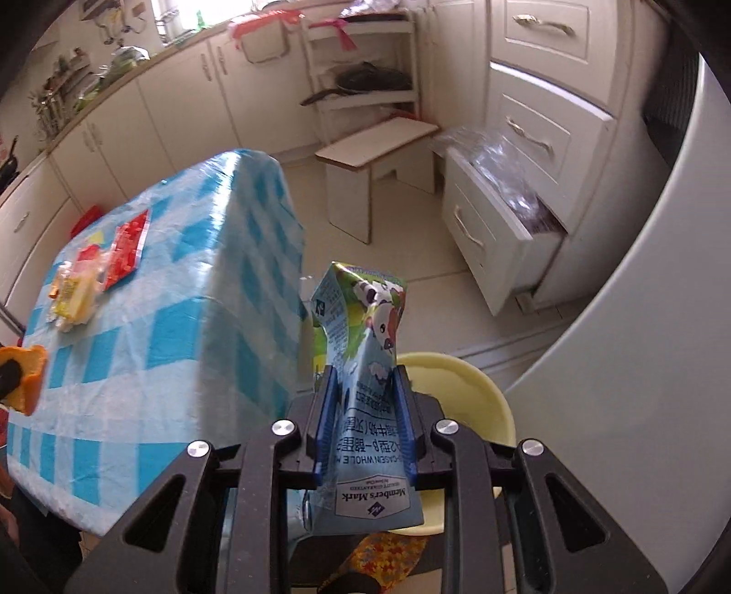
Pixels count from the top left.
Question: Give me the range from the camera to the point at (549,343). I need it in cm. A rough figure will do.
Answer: 58 cm

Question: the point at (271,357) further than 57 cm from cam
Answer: No

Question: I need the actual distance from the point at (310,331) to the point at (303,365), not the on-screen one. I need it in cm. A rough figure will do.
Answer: 9 cm

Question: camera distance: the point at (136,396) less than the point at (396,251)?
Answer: Yes

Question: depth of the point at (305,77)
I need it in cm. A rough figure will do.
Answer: 83 cm

